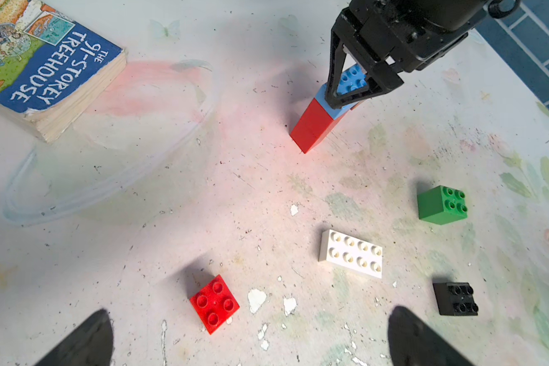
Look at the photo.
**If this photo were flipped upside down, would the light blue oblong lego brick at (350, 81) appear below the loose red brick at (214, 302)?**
Yes.

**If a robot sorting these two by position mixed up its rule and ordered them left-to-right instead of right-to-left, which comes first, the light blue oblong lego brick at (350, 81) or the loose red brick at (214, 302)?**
The loose red brick.

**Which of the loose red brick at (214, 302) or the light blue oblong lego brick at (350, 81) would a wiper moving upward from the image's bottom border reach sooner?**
The loose red brick.

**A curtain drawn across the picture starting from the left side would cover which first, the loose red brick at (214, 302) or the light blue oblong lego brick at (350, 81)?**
The loose red brick.

